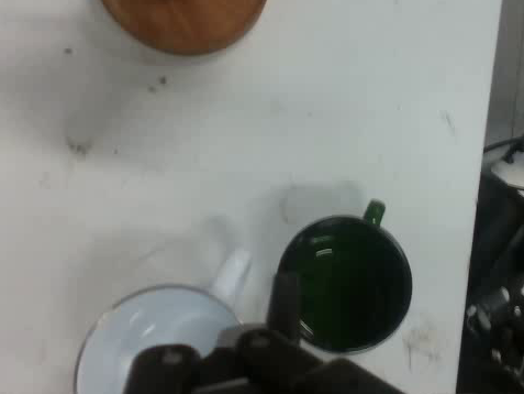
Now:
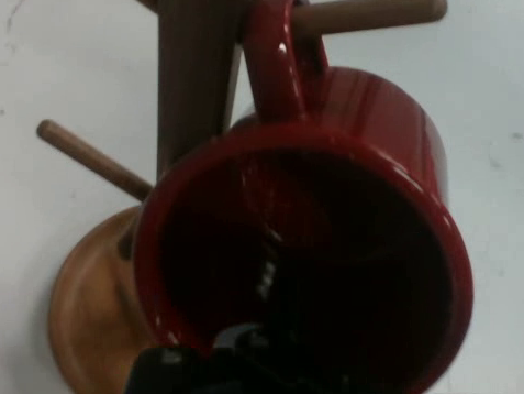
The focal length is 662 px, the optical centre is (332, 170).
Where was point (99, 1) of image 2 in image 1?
out of view
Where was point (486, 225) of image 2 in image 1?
out of view
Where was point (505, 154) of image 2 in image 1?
out of view
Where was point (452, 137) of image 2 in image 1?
out of view
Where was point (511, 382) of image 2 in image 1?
out of view
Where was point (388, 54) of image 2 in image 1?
out of view
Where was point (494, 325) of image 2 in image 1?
out of view
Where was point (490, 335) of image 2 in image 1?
out of view
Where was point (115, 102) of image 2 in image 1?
out of view
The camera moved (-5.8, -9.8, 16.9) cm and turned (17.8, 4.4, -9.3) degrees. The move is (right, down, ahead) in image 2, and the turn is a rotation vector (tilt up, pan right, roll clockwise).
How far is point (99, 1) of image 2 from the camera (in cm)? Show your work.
Match in image 1: out of view, so can't triangulate
Depth ≈ 55.9 cm
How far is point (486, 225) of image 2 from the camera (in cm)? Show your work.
Match in image 1: out of view, so can't triangulate
Depth ≈ 52.9 cm
